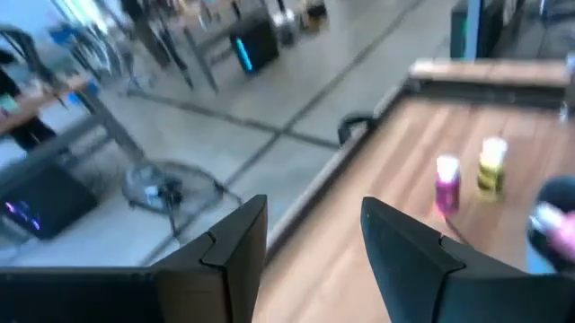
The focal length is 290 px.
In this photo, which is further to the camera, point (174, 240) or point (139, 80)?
point (139, 80)

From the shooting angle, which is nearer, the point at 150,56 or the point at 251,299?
the point at 251,299

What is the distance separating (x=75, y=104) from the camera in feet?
8.463

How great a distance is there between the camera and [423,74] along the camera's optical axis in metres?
0.761

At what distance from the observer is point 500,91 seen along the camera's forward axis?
0.626m

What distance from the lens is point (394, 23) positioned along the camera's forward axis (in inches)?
128.80

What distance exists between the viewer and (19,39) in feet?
6.863

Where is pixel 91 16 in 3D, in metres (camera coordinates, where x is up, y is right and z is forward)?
(2.011, -2.702, 3.924)

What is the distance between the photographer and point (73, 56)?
13.925 ft

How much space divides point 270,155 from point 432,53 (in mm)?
1708

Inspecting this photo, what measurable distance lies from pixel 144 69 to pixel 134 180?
11.675ft

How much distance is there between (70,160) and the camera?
8.581ft

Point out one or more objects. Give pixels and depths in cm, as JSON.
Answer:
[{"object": "small pink bottle", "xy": [446, 184], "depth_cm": 42.4}, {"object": "small yellow bottle", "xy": [490, 167], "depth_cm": 42.3}]

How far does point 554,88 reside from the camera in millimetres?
577

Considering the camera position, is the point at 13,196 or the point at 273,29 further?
the point at 273,29

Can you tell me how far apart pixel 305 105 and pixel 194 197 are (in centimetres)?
132.0

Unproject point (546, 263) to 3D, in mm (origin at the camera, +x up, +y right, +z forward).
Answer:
(-106, 275, 307)

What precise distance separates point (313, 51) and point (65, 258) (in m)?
3.046
